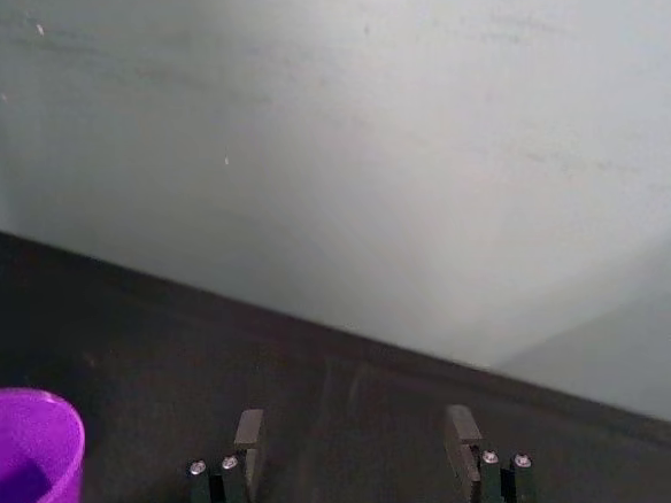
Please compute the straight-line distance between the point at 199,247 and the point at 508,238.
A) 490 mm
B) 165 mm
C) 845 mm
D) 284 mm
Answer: A
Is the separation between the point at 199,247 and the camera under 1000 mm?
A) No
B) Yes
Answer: B
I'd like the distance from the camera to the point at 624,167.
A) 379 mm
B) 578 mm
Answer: B
